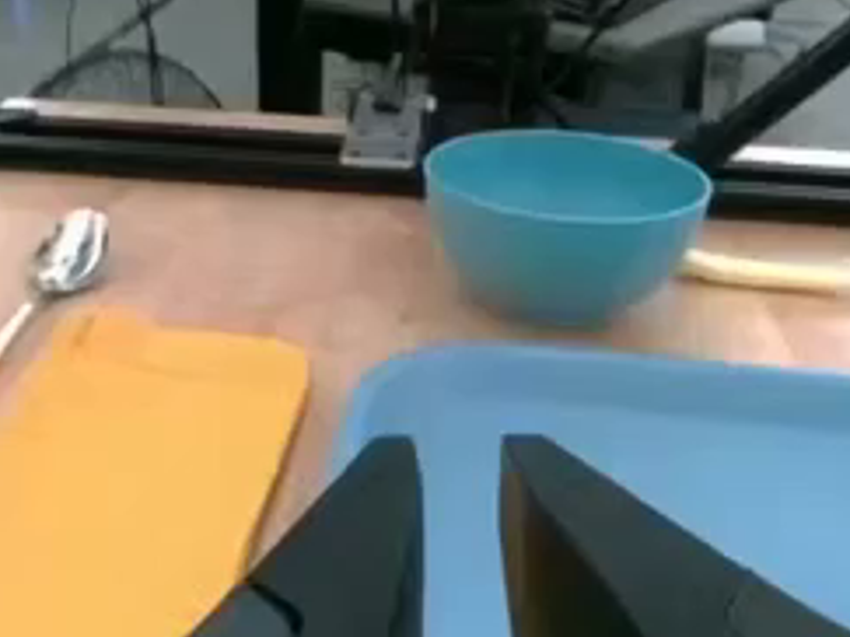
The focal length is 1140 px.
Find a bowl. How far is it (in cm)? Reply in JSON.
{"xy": [599, 250], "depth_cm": 57.2}
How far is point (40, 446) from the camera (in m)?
0.478
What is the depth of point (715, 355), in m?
0.598
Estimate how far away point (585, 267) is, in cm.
57.8
